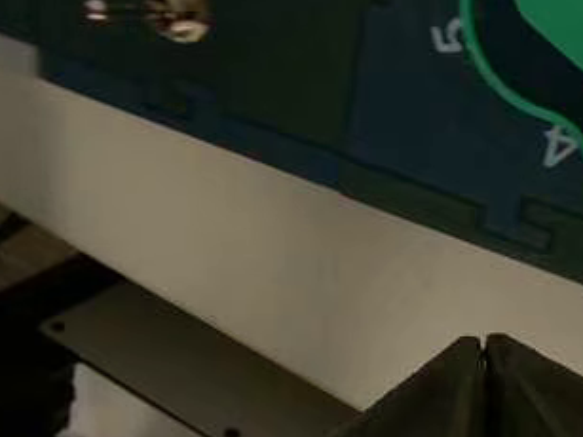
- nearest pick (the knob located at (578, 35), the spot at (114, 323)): The knob located at (578, 35)
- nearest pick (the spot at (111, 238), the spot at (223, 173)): The spot at (223, 173)
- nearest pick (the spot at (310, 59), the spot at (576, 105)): The spot at (576, 105)
